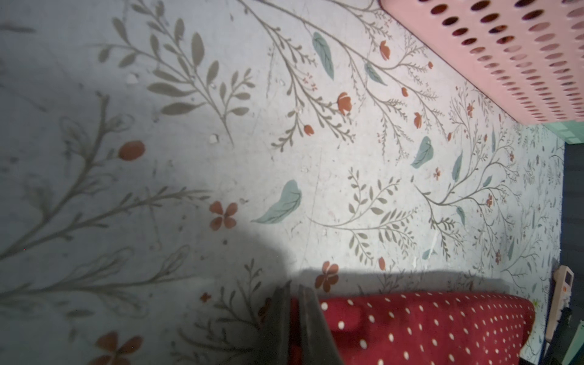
- To center the pink basket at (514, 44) on the gripper's axis, what sideways and vertical motion is required in mm? Return JSON. Count right and up as positive.
- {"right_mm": 158, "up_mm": 104}
